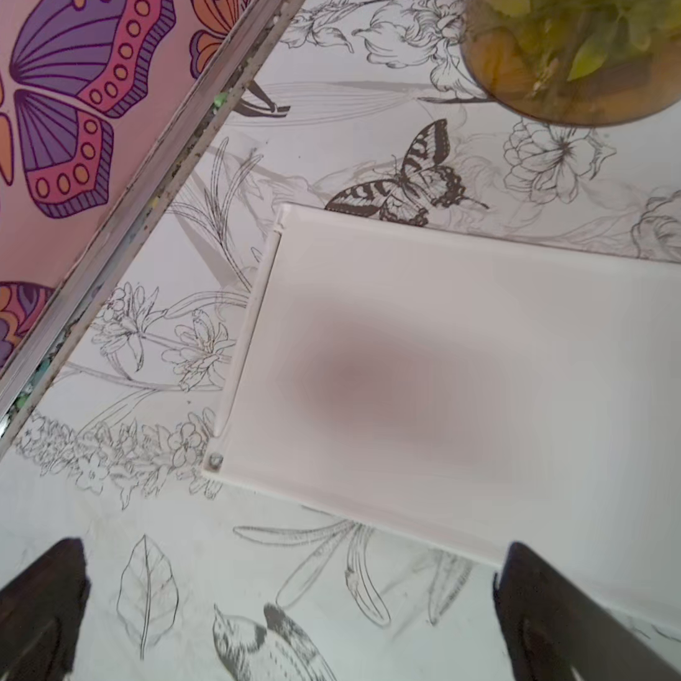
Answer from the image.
the white board located at [523, 382] depth along approach from fingertips (centimeters) ... 11
side offset from the jaws to the white board located at [523, 382] (centimeters) ... right 12
